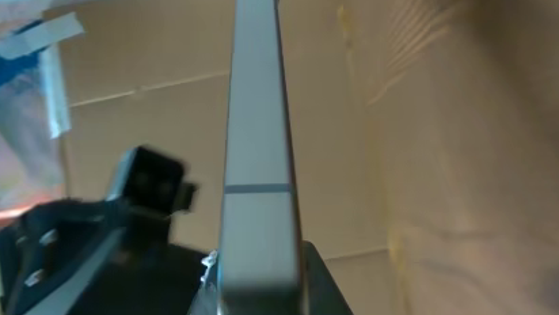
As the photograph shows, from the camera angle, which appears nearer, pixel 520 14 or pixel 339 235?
pixel 520 14

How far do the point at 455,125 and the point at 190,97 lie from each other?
0.51 m

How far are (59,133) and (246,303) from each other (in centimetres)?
82.3

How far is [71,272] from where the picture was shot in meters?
0.18

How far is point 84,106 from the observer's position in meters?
0.79

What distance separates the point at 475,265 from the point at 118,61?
25.82 inches

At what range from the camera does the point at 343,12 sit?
0.81 m

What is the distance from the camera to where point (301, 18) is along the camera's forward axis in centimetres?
80.7

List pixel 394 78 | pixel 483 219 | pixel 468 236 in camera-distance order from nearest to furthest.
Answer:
pixel 483 219, pixel 468 236, pixel 394 78

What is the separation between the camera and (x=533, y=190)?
309 millimetres

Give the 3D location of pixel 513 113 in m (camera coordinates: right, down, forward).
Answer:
(0.161, -0.031, 0.312)

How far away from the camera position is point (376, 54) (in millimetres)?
650

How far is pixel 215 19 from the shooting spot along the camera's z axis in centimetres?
79.5

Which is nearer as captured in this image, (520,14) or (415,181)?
(520,14)

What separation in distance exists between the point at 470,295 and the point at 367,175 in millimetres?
349

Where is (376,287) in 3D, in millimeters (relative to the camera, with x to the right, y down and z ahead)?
(170, 228, 811)

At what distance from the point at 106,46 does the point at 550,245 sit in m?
0.74

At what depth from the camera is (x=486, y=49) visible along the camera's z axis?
0.33 meters

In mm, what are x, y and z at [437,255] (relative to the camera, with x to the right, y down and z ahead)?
(192, 119, 560)

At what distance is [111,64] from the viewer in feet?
2.58

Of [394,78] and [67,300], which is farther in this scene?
[394,78]

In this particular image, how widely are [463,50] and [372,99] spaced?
36.4cm

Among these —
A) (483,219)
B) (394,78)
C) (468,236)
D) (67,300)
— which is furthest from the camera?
(394,78)
